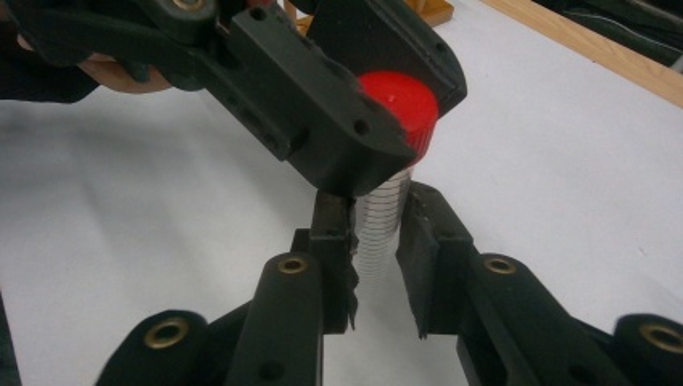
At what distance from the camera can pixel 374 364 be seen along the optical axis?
0.184 metres

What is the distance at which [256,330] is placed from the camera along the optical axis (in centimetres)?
5.4

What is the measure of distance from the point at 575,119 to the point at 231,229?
0.964 ft

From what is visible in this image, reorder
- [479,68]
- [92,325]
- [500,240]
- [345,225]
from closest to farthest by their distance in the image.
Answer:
[345,225]
[92,325]
[500,240]
[479,68]

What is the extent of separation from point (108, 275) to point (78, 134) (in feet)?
0.426

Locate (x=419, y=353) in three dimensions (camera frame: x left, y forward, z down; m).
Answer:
(-0.042, 0.188, 0.087)

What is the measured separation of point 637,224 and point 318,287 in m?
0.272

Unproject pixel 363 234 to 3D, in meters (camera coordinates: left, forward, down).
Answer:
(-0.006, 0.096, 0.011)

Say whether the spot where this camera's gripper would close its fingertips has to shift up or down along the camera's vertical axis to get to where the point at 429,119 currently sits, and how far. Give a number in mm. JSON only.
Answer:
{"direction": "up", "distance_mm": 24}

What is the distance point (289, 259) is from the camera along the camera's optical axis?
7.3 cm

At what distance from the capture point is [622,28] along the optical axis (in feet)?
5.042

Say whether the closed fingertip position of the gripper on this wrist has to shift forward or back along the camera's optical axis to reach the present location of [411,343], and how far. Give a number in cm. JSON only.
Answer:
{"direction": "forward", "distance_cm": 7.9}

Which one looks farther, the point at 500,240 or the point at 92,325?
the point at 500,240

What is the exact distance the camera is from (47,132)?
266 millimetres

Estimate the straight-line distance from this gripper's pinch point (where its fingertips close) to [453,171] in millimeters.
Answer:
169

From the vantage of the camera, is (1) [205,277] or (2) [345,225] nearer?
(2) [345,225]

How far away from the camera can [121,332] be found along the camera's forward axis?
0.610 feet

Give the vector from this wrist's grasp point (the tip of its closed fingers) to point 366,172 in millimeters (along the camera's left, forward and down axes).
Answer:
(3, -28, -11)

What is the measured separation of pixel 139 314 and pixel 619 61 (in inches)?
19.92

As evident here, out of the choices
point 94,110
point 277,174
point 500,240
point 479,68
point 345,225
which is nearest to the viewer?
point 345,225

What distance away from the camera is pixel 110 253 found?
0.211 m

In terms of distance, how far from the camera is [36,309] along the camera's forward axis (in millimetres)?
190

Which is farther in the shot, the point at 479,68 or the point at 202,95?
the point at 479,68

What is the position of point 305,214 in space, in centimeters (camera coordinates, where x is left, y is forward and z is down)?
(2.4, 23.5, 1.5)

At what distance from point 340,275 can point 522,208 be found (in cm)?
21.0

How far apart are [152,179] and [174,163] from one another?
19 mm

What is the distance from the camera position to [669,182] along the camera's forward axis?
0.858ft
